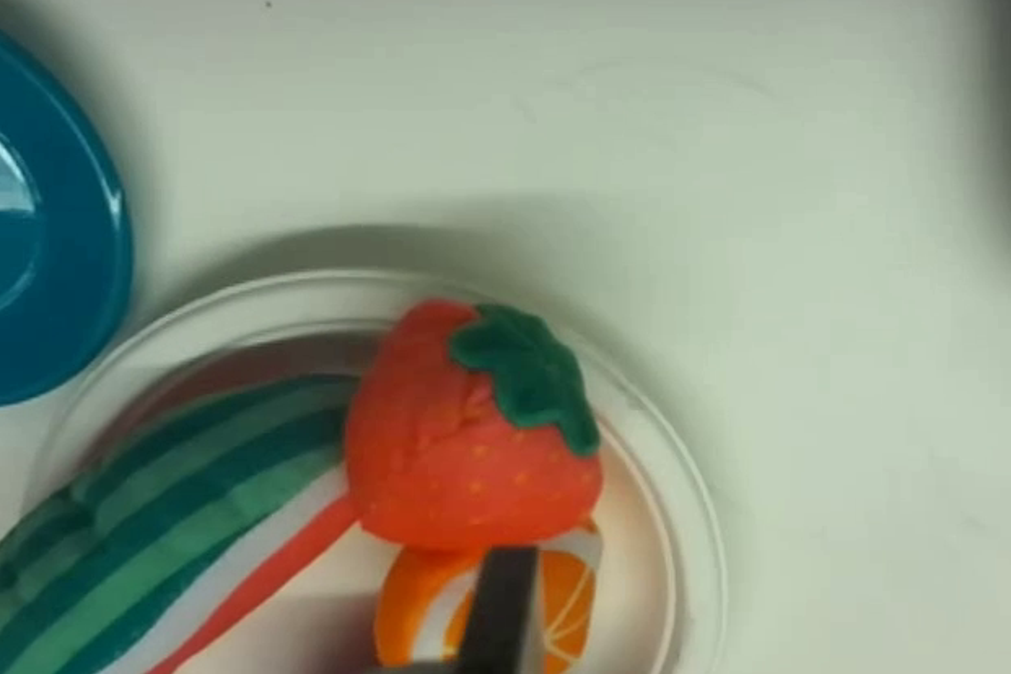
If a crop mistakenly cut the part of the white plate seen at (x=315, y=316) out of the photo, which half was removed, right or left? left
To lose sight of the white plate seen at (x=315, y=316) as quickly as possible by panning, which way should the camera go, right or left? right
